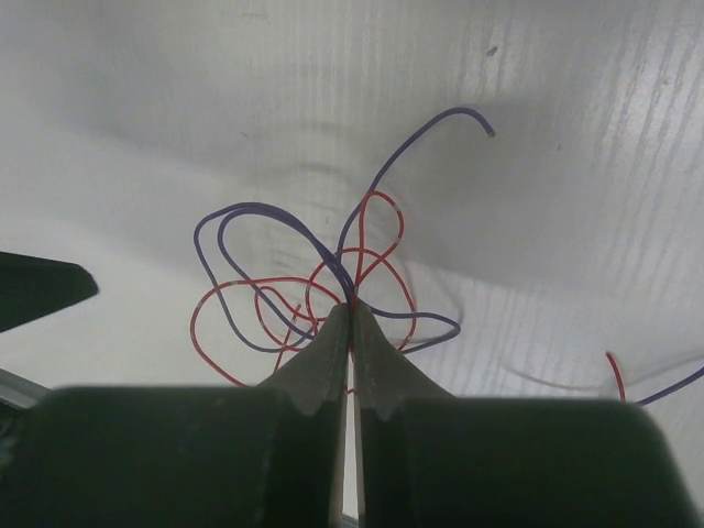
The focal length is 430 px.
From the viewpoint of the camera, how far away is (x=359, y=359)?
95mm

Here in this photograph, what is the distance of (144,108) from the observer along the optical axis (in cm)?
18.9

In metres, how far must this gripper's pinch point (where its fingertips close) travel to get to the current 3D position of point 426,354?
0.055

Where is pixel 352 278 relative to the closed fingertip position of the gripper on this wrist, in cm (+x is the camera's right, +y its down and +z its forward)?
(0.1, -1.4, 3.6)

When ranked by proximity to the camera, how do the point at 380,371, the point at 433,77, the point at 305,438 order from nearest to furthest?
the point at 305,438, the point at 380,371, the point at 433,77

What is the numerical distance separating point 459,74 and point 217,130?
3.97 inches

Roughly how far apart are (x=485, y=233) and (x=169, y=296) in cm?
17.4

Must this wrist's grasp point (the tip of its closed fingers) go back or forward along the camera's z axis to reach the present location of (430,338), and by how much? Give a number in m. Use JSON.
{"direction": "forward", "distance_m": 0.035}

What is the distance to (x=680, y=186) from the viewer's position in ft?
0.414

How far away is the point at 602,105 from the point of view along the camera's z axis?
0.125 meters

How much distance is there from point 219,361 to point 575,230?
19.5 cm

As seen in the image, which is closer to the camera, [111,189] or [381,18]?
[381,18]

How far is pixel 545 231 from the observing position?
147 millimetres

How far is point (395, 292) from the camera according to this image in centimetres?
18.1

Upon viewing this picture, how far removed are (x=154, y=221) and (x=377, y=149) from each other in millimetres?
127

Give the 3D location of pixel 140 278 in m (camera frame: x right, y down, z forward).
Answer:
(-0.121, 0.005, 0.242)

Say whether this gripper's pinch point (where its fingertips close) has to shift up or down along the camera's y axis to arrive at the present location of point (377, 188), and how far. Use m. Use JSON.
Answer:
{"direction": "up", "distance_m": 0.048}

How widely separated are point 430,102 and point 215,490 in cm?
13.9

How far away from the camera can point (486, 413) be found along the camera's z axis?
3.3 centimetres

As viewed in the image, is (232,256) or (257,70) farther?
(232,256)

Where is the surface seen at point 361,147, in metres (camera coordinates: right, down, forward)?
(0.003, -0.045, 0.159)

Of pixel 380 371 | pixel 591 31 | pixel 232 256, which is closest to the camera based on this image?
pixel 380 371

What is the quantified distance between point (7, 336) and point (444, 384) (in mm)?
349

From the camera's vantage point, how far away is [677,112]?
11.9 cm

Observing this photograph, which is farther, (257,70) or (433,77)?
(257,70)

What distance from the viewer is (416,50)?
13.8 cm

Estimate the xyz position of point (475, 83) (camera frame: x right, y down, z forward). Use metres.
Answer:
(0.039, -0.059, 0.135)
